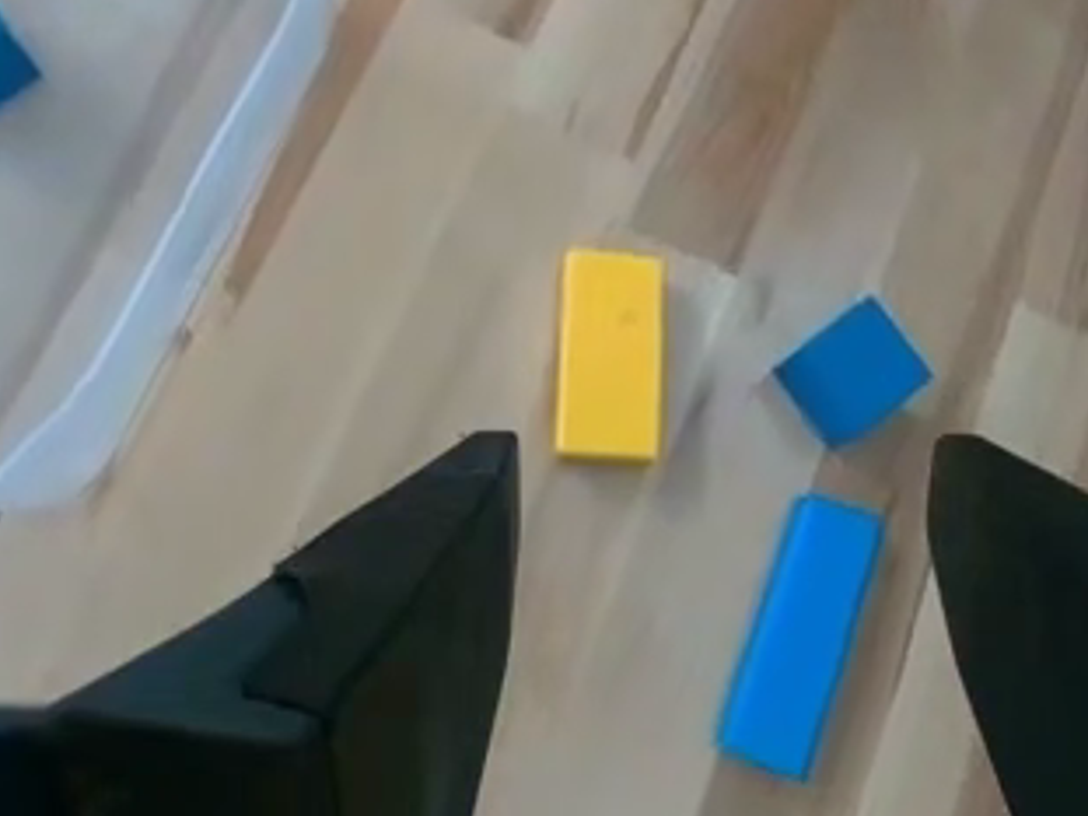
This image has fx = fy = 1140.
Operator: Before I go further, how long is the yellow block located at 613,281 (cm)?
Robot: 6.0 centimetres.
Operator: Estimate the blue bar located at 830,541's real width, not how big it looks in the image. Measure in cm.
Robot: 2.9 centimetres.
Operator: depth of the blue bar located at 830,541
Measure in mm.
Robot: 326 millimetres.
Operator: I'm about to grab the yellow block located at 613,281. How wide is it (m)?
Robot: 0.030 metres.
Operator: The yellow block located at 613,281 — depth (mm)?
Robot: 337 millimetres.
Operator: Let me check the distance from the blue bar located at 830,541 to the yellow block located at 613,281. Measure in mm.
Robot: 98 millimetres.
